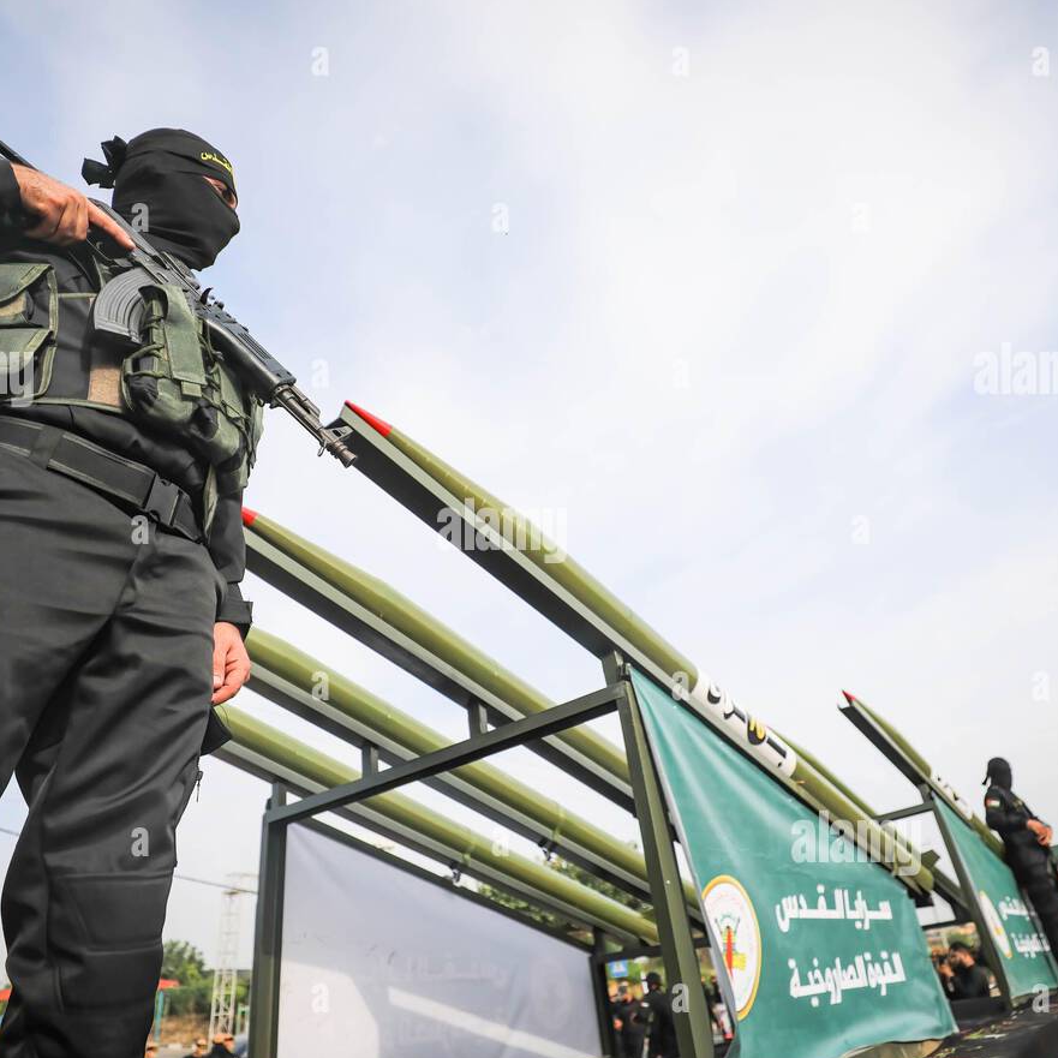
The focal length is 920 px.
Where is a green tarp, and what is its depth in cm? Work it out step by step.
Pixel: (789, 908)
Endpoints: (637, 674), (880, 1042)
Apparent size = √((880 − 637)² + (1042 − 674)²) = 441 px
Physical size ≈ 135.1 cm
Depth = focal length × physical size / apparent size = 920 × 135.1 / 441 = 281.8 cm
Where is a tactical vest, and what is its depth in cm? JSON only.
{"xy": [78, 368], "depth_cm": 128.8}
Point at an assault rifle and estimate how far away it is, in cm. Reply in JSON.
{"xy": [142, 278], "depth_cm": 142.0}
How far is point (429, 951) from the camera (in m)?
3.847
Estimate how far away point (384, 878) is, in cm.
377.0
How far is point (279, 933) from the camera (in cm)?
326.5
